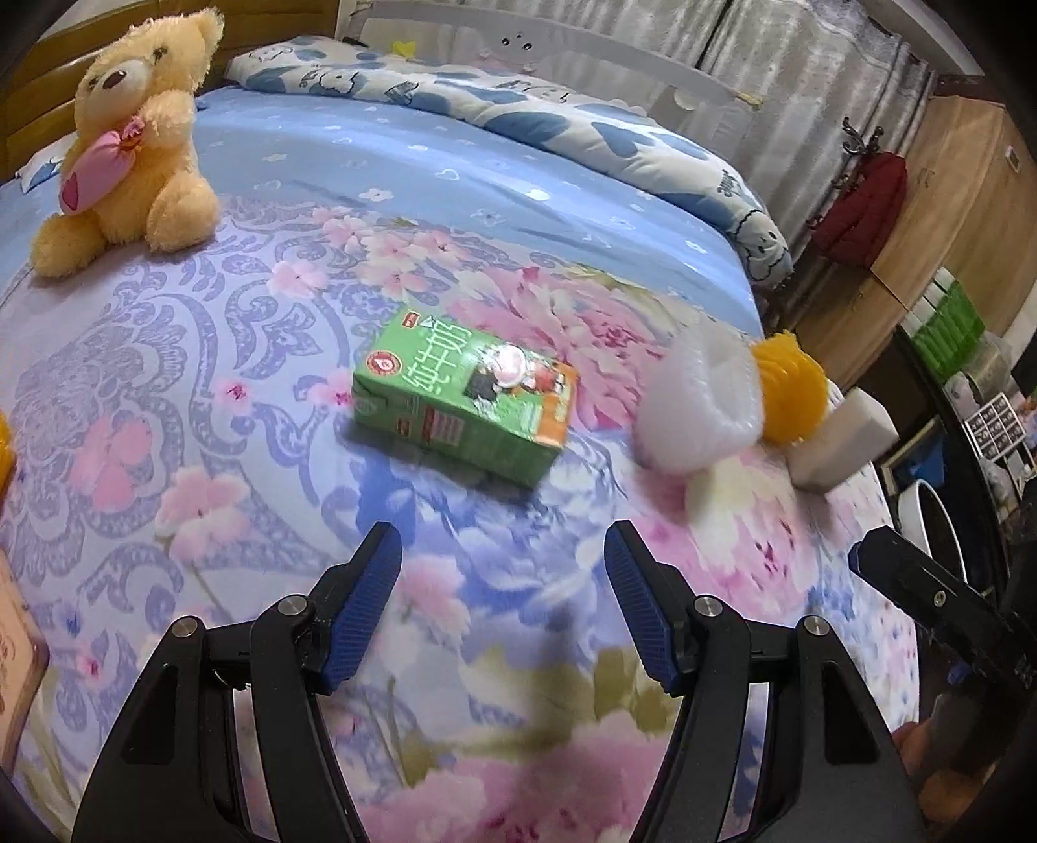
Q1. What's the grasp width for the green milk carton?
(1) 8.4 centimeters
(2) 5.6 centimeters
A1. 2

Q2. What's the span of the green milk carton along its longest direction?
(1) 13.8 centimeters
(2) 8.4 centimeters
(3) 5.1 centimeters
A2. 2

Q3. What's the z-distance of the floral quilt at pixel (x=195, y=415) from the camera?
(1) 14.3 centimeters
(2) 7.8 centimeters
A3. 1

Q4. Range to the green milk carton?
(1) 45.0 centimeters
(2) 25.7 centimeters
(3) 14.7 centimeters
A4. 3

